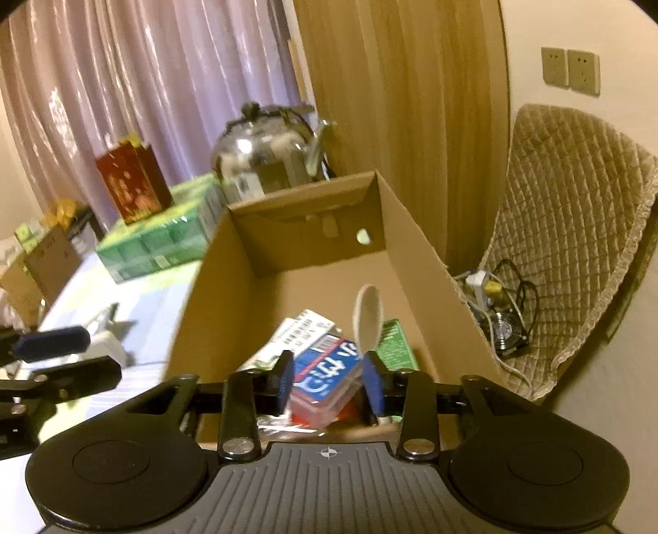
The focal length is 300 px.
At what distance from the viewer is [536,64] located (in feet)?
1.388

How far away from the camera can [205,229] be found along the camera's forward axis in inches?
20.71

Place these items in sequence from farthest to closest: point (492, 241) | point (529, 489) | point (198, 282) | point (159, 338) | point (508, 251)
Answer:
point (492, 241)
point (508, 251)
point (159, 338)
point (198, 282)
point (529, 489)

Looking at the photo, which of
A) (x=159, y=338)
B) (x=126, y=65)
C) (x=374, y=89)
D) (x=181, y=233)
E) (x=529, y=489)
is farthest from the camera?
(x=126, y=65)

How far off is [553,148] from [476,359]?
54.5 centimetres

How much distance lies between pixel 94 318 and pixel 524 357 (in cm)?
87.2

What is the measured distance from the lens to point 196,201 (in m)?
0.541

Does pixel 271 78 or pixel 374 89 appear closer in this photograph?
pixel 374 89

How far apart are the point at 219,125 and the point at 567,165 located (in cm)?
141.7

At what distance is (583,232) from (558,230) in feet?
0.242

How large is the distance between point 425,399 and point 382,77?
675 mm

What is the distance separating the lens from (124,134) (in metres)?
1.153

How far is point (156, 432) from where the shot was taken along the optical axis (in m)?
0.055

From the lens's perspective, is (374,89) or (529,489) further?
(374,89)

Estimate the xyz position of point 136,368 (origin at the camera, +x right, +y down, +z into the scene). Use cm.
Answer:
(-27.3, 12.0, 36.7)

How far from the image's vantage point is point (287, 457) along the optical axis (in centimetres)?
5.2

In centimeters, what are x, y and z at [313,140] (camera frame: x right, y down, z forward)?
(-2.4, -24.6, 48.8)

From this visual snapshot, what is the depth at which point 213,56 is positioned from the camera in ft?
3.474

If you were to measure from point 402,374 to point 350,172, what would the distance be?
0.656 meters

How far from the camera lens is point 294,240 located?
0.430 meters

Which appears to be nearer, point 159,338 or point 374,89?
point 159,338

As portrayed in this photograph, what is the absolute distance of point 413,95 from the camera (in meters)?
0.576

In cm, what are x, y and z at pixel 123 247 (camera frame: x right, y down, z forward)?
(-40.0, -7.2, 50.6)
